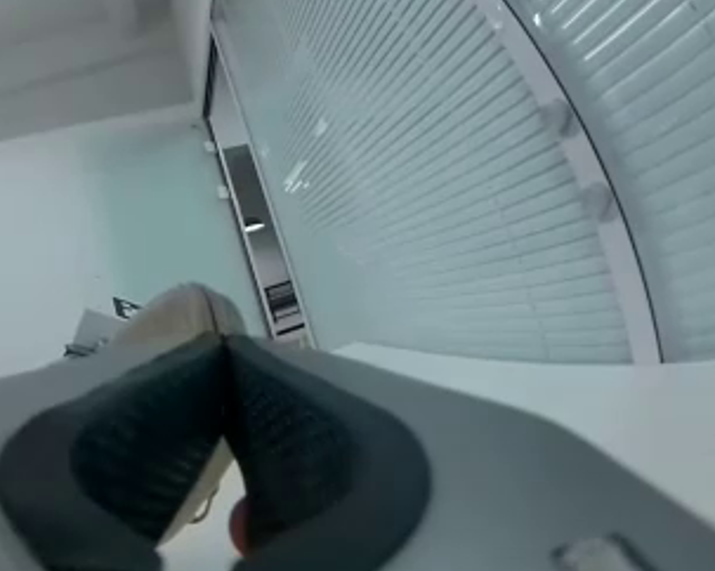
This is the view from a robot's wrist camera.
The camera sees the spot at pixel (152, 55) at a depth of 204 centimeters.
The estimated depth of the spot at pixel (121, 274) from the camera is 188 centimeters.
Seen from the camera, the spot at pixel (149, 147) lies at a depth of 195 centimeters.
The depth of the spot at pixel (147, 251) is 194 centimeters.
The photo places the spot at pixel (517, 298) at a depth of 57 centimeters.
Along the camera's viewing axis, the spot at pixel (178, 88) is 212 centimeters out.
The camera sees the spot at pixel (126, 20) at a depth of 181 centimeters.
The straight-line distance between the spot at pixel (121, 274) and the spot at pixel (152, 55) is 178 centimeters.
